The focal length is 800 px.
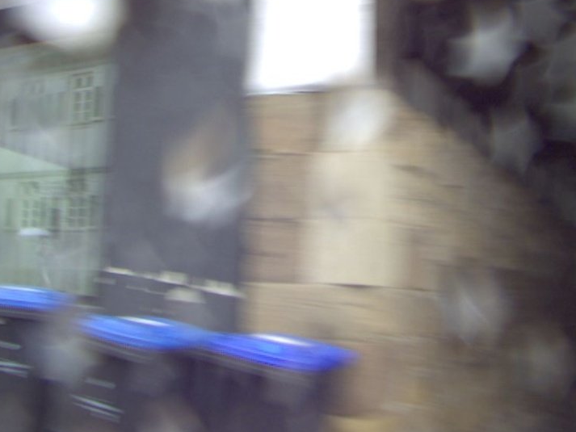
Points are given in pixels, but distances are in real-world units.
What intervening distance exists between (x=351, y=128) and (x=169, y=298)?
1.44m

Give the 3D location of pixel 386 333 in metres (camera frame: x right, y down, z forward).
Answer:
(0.54, 0.63, 4.40)

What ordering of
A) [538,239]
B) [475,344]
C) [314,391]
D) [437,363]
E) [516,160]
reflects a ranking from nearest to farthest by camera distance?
1. [314,391]
2. [437,363]
3. [475,344]
4. [538,239]
5. [516,160]

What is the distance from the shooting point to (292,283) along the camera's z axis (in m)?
4.45

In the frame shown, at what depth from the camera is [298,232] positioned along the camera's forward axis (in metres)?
4.48

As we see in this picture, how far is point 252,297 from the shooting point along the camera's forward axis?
179 inches

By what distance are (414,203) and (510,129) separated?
4.65 metres

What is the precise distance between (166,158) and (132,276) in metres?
0.74

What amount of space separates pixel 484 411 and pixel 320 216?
2633 millimetres

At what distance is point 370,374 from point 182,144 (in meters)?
1.72

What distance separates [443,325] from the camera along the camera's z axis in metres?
5.23

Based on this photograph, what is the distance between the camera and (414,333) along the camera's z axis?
478 centimetres

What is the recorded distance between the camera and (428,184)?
5.09m

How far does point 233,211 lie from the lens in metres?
4.57

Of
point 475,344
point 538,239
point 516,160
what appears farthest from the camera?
point 516,160

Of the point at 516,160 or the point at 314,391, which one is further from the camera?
the point at 516,160

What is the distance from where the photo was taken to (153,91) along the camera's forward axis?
196 inches

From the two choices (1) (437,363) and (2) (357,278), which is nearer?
(2) (357,278)

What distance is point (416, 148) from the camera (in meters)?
4.86

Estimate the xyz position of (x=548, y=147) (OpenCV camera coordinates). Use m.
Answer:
(3.43, -0.86, 10.70)

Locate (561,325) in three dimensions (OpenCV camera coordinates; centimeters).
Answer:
(311, 120, 906)

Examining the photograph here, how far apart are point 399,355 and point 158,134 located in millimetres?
1930

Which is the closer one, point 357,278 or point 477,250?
point 357,278
